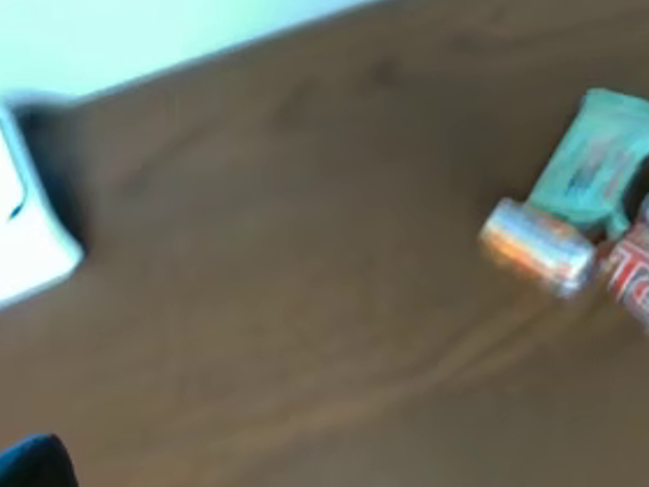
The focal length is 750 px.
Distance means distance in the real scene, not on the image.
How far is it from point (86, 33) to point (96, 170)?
0.374 ft

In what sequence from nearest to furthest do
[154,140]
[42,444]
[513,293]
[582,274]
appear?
[42,444]
[582,274]
[513,293]
[154,140]

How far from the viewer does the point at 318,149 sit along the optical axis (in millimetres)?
630

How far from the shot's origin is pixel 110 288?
0.616 m

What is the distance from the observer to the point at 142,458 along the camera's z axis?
0.555m

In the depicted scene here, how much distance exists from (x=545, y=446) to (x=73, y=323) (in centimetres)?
36.5

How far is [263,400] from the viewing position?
553mm

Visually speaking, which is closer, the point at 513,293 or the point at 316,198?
the point at 513,293

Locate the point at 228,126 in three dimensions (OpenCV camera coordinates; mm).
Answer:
(-79, -101, 658)

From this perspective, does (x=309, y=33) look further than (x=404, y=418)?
Yes

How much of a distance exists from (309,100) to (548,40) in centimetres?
21.3

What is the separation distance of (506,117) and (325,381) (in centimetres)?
25.8

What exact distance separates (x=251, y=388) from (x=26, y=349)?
182mm

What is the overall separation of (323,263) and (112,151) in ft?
0.716

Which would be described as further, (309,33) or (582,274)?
(309,33)

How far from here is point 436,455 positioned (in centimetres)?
51.0

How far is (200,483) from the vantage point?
0.538 meters

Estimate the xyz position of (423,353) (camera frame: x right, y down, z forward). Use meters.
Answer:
(0.072, 0.079, 0.541)

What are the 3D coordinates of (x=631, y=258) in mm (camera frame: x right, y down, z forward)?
(216, 11, 506)

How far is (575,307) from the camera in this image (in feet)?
1.734

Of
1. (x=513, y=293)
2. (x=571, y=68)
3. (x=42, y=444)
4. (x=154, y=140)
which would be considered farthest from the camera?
(x=154, y=140)

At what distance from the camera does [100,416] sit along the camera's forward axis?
22.61 inches

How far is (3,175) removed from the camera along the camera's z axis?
0.575 m
